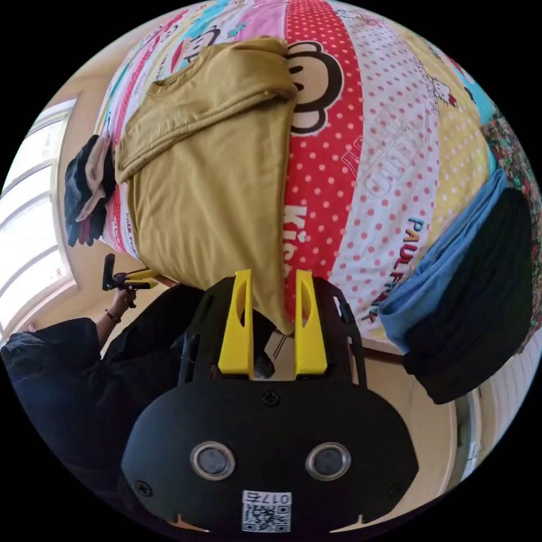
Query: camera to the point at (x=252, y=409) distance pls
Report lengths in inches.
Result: 1.6in.
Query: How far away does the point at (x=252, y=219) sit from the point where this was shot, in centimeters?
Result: Close to 20.0cm.
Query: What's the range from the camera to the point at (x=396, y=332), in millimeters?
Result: 161mm or so.
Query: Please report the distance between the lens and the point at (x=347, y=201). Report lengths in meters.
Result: Somewhere near 0.159m.
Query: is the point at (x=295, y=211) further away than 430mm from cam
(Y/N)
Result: N.
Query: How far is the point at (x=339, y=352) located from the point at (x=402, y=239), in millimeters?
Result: 172mm
